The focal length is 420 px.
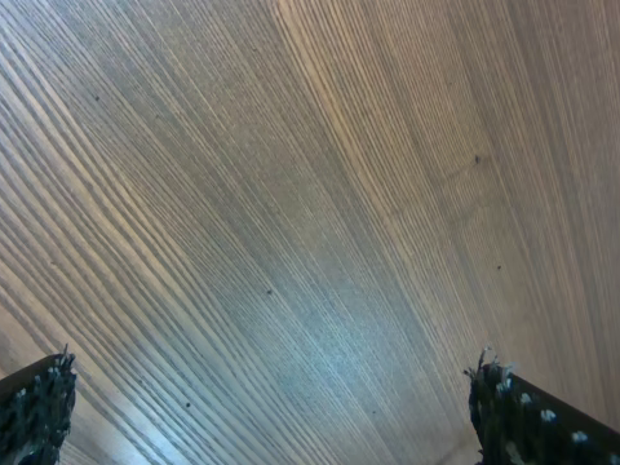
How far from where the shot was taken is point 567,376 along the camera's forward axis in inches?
17.80

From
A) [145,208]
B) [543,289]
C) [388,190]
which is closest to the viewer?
[145,208]

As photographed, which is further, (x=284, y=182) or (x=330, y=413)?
(x=330, y=413)

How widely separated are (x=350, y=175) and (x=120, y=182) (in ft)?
0.478

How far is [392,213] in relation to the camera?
1.007 ft

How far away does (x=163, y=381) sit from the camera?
29.4 cm

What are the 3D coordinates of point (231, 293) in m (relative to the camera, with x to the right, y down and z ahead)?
(-0.054, 0.042, 0.287)

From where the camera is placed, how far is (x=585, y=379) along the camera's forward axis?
1.524ft

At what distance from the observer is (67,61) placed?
207 mm

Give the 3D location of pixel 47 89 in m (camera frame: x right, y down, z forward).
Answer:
(-0.137, -0.075, 0.208)

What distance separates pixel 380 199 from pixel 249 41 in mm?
135

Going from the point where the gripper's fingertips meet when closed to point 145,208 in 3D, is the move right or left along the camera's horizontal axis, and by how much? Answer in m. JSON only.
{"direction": "left", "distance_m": 0.091}

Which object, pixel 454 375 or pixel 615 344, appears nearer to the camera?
pixel 454 375

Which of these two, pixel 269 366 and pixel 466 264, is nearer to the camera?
pixel 269 366

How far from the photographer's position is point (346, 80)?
0.261 meters

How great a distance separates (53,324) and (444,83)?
29.8 cm

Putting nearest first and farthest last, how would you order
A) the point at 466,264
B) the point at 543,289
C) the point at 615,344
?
1. the point at 466,264
2. the point at 543,289
3. the point at 615,344

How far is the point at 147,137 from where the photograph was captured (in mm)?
233

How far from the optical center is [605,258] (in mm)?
402

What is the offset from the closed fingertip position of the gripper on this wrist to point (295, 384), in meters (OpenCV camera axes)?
(-0.004, 0.088, 0.240)

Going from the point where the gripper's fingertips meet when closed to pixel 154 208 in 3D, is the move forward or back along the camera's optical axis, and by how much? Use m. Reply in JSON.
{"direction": "forward", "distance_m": 0.154}

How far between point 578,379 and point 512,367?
101 mm

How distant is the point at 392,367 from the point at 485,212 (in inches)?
5.88

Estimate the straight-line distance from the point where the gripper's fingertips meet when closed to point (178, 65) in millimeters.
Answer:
193

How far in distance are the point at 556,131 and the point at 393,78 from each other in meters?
0.147

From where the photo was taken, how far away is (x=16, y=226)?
226mm

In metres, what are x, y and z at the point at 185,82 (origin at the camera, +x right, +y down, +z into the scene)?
(-0.070, -0.084, 0.230)
